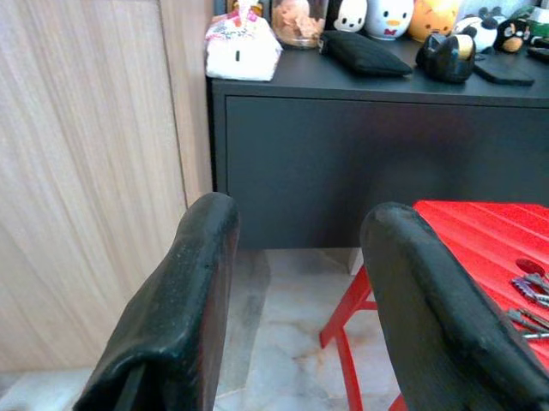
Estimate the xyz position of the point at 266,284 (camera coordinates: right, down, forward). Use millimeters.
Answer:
(-29, 216, 937)

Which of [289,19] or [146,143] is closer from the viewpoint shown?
[146,143]

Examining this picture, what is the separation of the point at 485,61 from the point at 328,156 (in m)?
0.384

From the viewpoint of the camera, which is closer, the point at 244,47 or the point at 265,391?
the point at 244,47

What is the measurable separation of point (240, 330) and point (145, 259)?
43.9 cm

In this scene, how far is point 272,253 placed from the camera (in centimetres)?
102.3

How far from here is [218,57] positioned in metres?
0.476

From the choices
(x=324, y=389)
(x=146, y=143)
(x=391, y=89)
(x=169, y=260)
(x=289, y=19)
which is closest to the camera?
(x=169, y=260)

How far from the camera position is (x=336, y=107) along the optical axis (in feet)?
1.752

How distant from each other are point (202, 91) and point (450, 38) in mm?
410

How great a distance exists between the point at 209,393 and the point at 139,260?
0.433m

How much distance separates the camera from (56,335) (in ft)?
1.857

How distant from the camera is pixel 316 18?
65.3cm

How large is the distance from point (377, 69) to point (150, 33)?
0.389 meters

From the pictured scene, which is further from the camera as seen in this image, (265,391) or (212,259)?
(265,391)

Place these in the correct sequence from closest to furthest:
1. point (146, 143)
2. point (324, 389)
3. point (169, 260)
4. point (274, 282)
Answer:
point (169, 260)
point (146, 143)
point (324, 389)
point (274, 282)

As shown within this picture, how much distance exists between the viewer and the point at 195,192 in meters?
0.415

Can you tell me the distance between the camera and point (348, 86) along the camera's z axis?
53.1cm

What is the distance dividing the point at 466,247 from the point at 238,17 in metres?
0.438

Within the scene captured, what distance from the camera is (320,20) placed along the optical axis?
2.170 feet

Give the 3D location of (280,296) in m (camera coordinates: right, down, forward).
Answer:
(0.010, 0.241, 0.911)

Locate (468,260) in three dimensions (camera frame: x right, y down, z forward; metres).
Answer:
(0.239, 0.071, 0.437)

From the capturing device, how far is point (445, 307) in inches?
2.41
